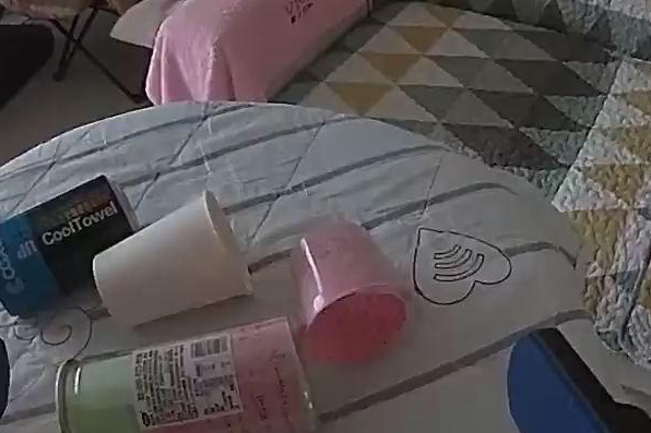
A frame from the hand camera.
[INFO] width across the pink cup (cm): 5.8
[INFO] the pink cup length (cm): 8.7
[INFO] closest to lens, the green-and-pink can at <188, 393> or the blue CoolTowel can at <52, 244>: green-and-pink can
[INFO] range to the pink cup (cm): 35.1
